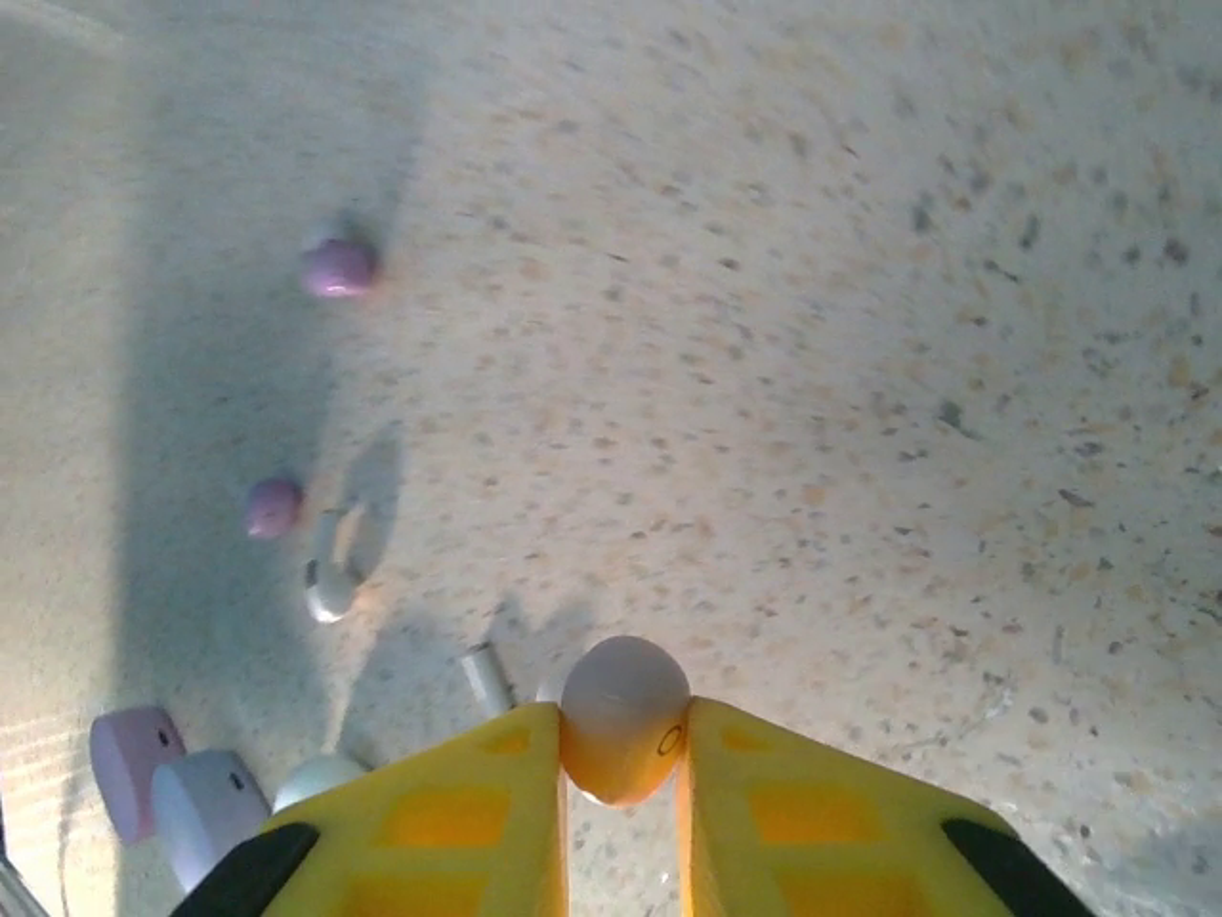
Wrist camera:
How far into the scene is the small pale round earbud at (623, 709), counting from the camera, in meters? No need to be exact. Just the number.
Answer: 0.08
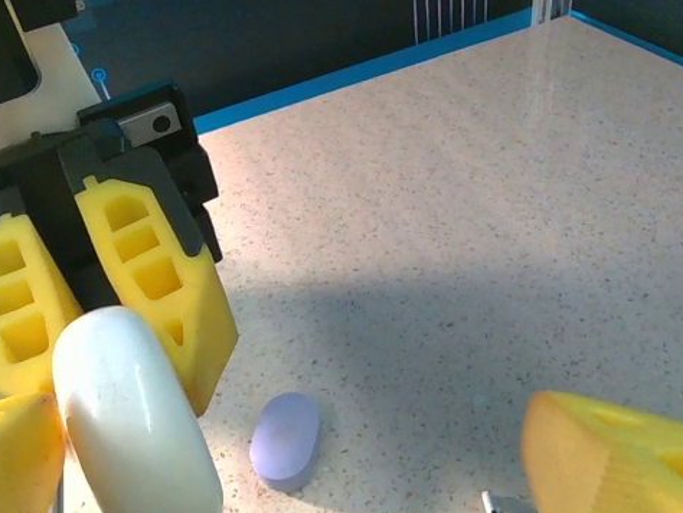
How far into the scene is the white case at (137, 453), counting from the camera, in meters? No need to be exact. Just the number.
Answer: 0.09
